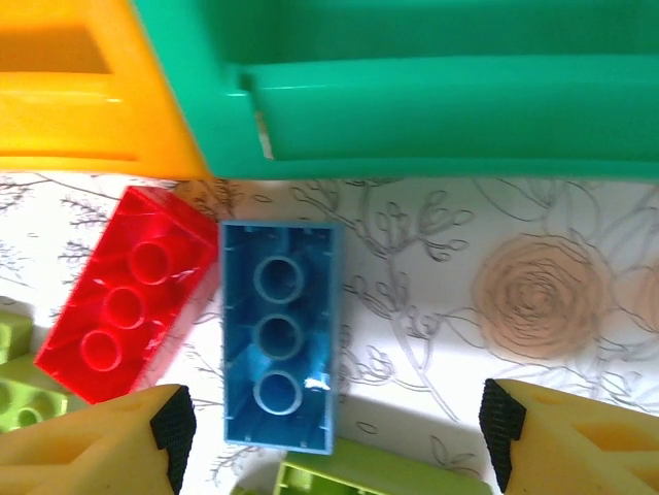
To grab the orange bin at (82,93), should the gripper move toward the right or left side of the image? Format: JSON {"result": "left"}
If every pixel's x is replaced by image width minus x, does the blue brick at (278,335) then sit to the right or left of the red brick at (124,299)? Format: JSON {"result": "left"}
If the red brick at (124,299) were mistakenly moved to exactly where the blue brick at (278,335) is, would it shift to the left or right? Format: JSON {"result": "right"}
